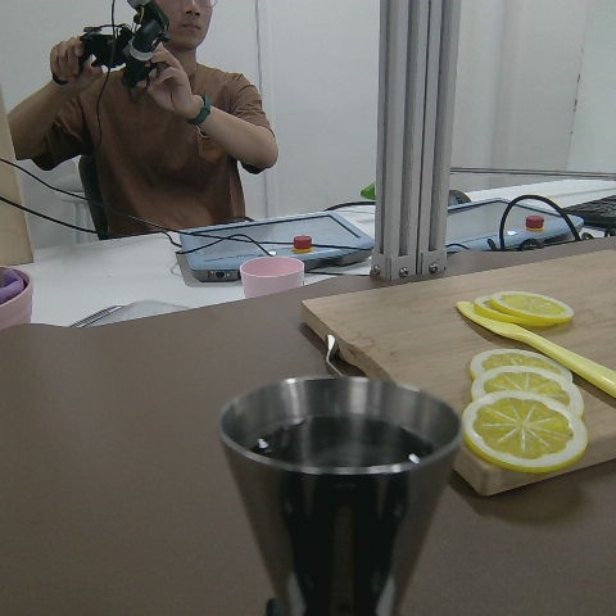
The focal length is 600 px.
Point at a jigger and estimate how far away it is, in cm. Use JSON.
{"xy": [317, 519], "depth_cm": 13.7}
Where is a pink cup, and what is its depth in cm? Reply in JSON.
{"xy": [266, 275], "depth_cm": 72.6}
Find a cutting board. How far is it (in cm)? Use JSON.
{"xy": [403, 333], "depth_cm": 42.1}
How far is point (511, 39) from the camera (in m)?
2.341
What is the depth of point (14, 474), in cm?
31.6
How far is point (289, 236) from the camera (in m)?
1.010
